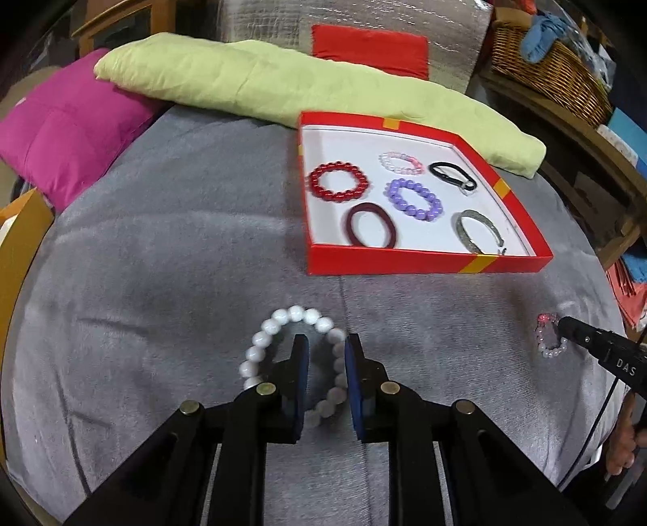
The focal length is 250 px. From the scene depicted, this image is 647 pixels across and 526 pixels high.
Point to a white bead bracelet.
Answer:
[279,324]

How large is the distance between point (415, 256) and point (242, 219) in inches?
5.45

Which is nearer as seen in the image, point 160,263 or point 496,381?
point 496,381

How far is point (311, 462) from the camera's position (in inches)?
4.06

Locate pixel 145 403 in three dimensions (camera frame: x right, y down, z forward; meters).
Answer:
(-0.103, 0.073, 0.103)

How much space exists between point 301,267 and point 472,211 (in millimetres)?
191

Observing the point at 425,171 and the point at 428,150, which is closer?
the point at 425,171

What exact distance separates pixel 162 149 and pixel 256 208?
0.685 feet

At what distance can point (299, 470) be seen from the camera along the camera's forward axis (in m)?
0.100

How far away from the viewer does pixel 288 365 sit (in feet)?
0.307

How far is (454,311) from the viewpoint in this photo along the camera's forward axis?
16.5 centimetres

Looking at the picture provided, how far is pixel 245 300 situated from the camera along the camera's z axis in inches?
6.06

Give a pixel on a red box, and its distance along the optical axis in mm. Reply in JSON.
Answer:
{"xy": [404, 259], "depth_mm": 163}

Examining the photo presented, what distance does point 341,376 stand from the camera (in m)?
0.132

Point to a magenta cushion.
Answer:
(69,126)

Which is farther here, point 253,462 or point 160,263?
point 160,263

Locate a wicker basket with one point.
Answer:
[554,69]

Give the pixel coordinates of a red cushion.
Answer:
(370, 49)

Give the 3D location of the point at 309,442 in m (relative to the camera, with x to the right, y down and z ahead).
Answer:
(-0.007, 0.086, 0.109)

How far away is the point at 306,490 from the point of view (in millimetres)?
94

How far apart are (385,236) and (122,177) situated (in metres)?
0.319

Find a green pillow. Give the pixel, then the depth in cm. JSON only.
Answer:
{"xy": [283, 85], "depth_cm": 26.7}

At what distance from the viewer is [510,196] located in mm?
243
